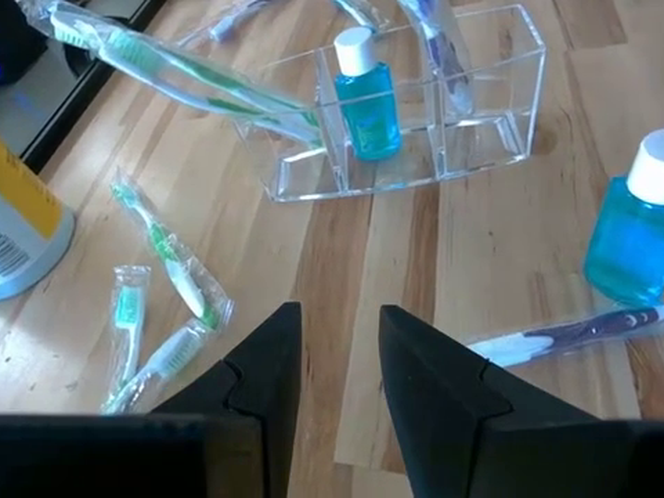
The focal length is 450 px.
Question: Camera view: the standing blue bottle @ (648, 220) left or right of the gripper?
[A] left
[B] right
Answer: B

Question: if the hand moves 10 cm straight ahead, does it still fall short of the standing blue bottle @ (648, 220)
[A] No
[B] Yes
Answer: A

